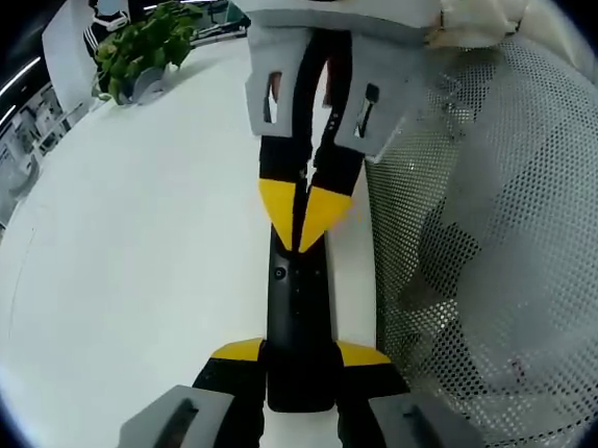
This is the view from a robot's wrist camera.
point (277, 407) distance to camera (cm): 8.9
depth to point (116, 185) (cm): 21.4
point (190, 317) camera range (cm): 13.0
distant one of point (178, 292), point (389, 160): point (389, 160)
